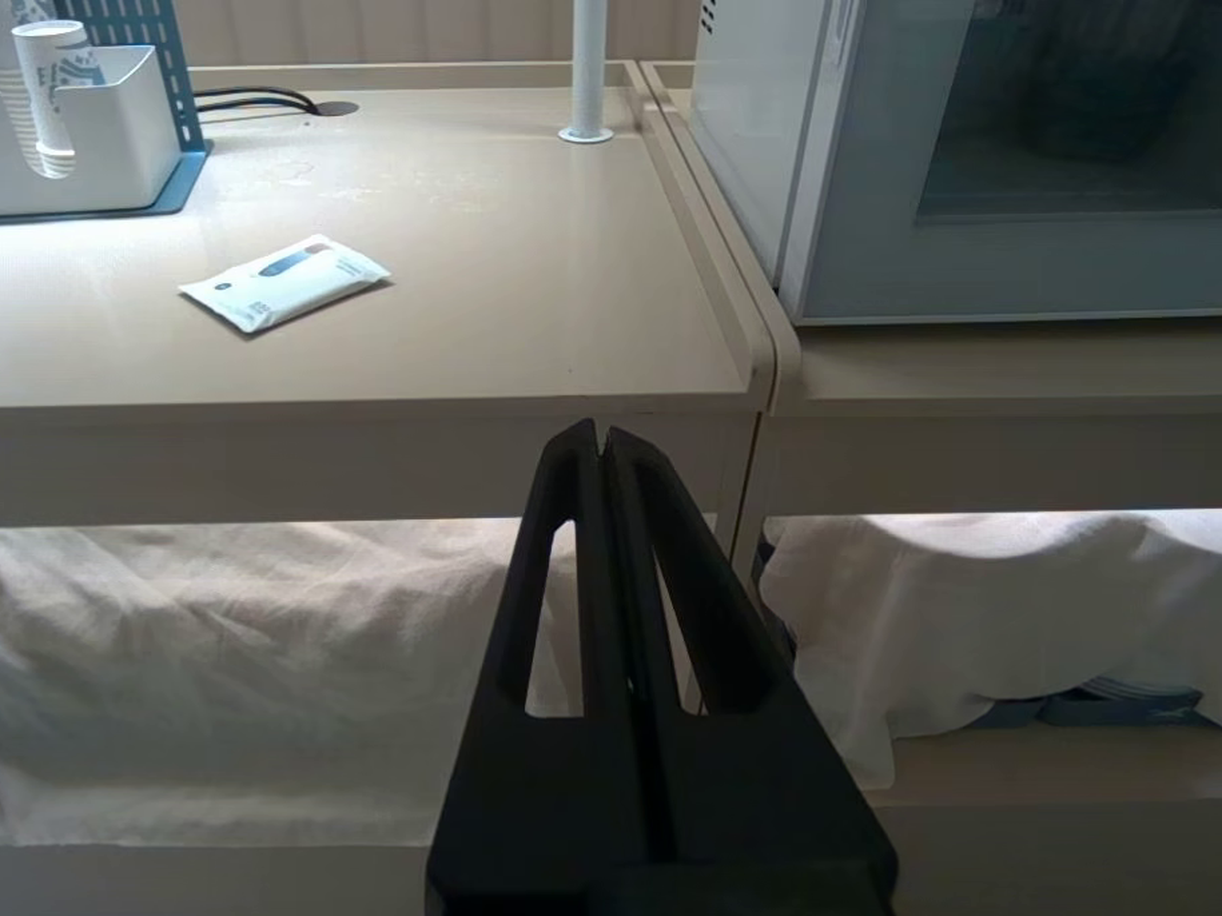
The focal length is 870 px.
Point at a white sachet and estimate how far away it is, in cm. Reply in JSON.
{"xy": [314, 271], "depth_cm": 64.6}
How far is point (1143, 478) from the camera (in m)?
0.58
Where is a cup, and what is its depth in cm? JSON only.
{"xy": [52, 44], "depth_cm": 68.2}
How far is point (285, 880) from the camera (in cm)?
90.5
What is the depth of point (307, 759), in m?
0.87
